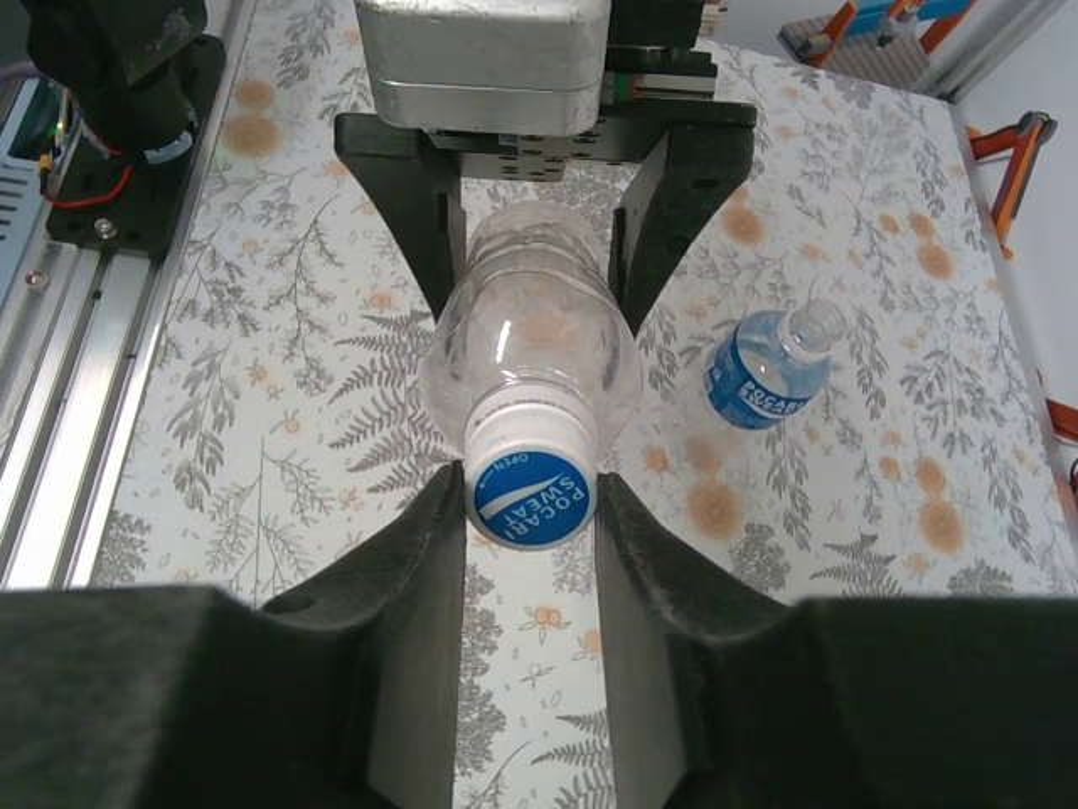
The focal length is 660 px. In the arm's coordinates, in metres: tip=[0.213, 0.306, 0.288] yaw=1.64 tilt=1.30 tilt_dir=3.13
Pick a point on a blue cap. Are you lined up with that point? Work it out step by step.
Blue cap: pixel (526, 492)
Spot straight below the gripper: (534, 487)
Offset right in the image ≈ -0.003 m
Offset up in the image ≈ -0.005 m
Image right, in the arm's axes = (cos(yaw), sin(yaw)) = (cos(1.64), sin(1.64)) = (-0.069, 0.998)
Image up, in the arm's axes = (-sin(yaw), cos(yaw)) = (-0.998, -0.069)
Move = offset right * image right + offset up * image up = -0.003 * (-0.069, 0.998) + (-0.005) * (-0.998, -0.069) = (0.005, -0.003) m
Goal = tip + move = (0.213, 0.306) + (0.005, -0.003) = (0.218, 0.303) m
Distance to move = sqrt(0.005^2 + (-0.003)^2) = 0.006 m
Lined up (within 0.02 m)? 0.006 < 0.02, so yes
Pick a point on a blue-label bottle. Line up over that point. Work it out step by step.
Blue-label bottle: pixel (762, 376)
Spot straight below the gripper: (534, 487)
Offset right in the image ≈ 0.173 m
Offset up in the image ≈ 0.123 m
Image right, in the arm's axes = (cos(yaw), sin(yaw)) = (cos(1.64), sin(1.64)) = (-0.069, 0.998)
Image up, in the arm's axes = (-sin(yaw), cos(yaw)) = (-0.998, -0.069)
Move = offset right * image right + offset up * image up = 0.173 * (-0.069, 0.998) + 0.123 * (-0.998, -0.069) = (-0.135, 0.164) m
Goal = tip + move = (0.213, 0.306) + (-0.135, 0.164) = (0.078, 0.470) m
Distance to move = sqrt((-0.135)^2 + 0.164^2) = 0.212 m
Lined up to begin with (within 0.02 m)? 0.212 >= 0.02, so no
